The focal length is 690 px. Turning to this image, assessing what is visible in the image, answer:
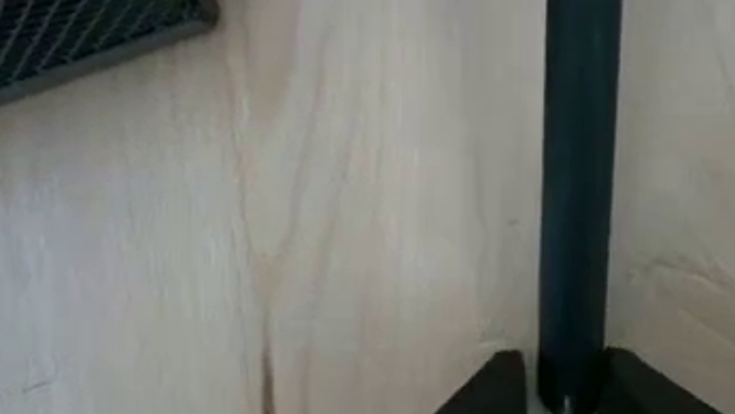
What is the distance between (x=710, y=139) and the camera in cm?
9.4

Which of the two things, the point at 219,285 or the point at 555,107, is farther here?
the point at 219,285

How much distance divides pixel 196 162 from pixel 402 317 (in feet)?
0.147

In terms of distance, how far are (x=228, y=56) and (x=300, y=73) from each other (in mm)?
14

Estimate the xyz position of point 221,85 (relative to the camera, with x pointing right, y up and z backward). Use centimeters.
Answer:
(-2.4, 2.0, -12.3)

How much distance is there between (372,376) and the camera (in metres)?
0.109

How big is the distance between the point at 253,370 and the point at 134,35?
0.192 feet

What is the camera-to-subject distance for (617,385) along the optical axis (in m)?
0.085

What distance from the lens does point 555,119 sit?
0.092 metres

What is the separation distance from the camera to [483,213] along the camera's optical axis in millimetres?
103

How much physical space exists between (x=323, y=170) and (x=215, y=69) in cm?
2.7

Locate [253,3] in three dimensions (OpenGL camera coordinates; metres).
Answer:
(-0.018, 0.034, -0.122)

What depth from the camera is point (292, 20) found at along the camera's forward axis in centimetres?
11.9

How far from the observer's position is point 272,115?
0.391ft

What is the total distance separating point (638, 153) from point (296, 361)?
6.4cm

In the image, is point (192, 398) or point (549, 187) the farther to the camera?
point (192, 398)

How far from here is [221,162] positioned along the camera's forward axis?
122mm

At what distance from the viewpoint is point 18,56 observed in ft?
0.393

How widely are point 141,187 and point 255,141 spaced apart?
0.076ft

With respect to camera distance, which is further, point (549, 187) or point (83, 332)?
point (83, 332)

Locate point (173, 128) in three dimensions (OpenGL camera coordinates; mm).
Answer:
(-32, 13, -126)
